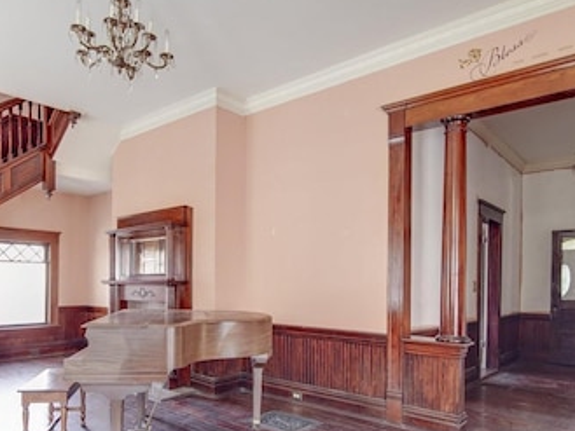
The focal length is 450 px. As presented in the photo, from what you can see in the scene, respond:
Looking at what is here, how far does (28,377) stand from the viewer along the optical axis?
531 centimetres

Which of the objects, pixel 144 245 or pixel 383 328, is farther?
pixel 144 245

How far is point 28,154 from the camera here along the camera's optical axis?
573 centimetres

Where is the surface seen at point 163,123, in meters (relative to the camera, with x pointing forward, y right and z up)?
(5.71, -1.59, 1.12)

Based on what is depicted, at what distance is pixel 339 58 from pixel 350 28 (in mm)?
526

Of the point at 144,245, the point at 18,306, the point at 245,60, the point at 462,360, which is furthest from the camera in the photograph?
the point at 18,306

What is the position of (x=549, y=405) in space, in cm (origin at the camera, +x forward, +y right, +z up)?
(497, 269, -203)

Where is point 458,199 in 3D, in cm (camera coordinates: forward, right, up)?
(421, 141, 9)

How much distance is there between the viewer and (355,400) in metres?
4.32

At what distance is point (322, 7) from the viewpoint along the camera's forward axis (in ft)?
12.7

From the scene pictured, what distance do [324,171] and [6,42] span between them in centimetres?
322

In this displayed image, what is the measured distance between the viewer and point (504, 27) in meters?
4.05

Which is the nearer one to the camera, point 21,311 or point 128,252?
point 128,252

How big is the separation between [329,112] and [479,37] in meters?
1.39

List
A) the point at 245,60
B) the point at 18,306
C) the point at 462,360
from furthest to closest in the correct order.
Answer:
the point at 18,306, the point at 245,60, the point at 462,360

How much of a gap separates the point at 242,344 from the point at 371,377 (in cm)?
154

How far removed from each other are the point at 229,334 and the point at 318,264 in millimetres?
1663

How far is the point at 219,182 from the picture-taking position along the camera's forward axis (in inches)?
201

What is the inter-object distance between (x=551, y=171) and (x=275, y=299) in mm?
5593

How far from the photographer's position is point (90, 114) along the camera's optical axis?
5.74m

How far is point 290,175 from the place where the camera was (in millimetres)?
5128

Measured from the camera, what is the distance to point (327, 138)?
16.1 ft

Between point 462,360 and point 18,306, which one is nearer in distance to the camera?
point 462,360
